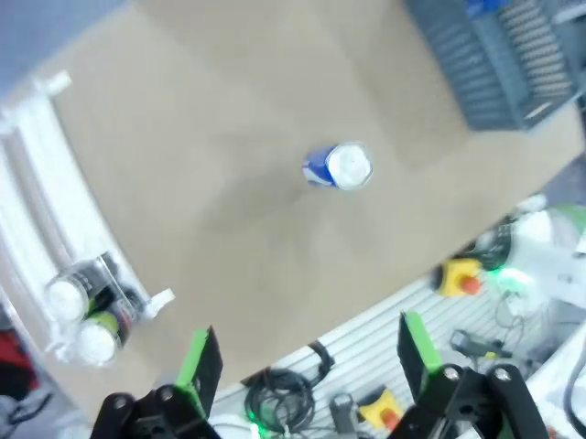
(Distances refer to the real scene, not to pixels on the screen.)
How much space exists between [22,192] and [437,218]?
65.6 cm

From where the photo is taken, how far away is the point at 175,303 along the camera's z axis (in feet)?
1.490

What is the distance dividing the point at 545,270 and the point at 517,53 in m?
0.453

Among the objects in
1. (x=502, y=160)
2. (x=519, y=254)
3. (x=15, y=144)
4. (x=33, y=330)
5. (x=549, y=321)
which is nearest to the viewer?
(x=15, y=144)

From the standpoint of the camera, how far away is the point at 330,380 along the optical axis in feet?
2.190

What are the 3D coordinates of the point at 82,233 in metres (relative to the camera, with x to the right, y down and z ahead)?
(-0.301, 0.013, 0.410)

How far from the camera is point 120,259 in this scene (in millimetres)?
423

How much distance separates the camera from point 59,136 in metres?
0.384

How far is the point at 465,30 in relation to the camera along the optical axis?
0.358 m

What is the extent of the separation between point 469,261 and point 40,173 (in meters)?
0.791

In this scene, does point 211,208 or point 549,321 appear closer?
point 211,208

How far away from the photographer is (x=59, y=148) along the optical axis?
38.6cm

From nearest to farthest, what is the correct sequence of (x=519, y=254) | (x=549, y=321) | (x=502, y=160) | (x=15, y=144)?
(x=15, y=144), (x=502, y=160), (x=519, y=254), (x=549, y=321)

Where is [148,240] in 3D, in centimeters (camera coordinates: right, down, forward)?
(-20.2, 2.1, 43.4)

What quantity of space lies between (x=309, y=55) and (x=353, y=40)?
0.073 m

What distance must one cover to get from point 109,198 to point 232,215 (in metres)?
0.178

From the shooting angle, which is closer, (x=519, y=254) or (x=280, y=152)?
(x=280, y=152)

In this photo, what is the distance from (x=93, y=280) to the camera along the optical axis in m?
0.325

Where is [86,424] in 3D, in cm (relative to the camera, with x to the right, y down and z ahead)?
(-111.2, 107.6, 130.3)

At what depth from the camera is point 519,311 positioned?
70.2 centimetres

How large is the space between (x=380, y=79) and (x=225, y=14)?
245mm

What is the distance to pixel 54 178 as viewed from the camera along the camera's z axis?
1.284ft

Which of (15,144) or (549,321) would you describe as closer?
(15,144)
